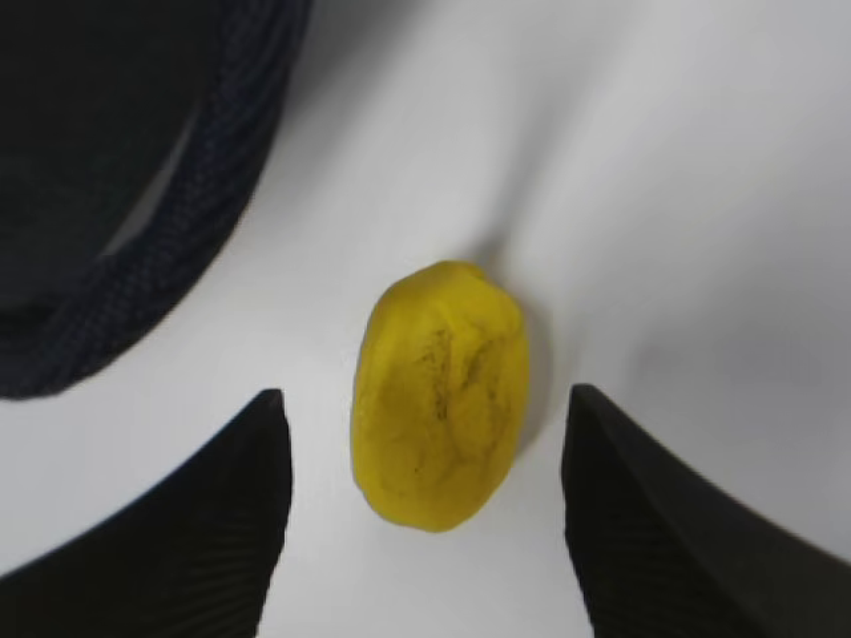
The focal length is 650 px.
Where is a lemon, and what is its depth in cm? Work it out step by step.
Location: (442, 384)
Edge pixels: (421, 528), (459, 262)
Size in the image = sqrt((459 - 421)^2 + (528 - 262)^2) = 269 px
Actual size: about 6.3 cm
Distance from the camera = focal length * actual size / size in the image = 650 * 6.3 / 269 = 15.2 cm
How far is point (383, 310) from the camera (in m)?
0.154
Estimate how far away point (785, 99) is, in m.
0.182
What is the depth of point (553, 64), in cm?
19.3
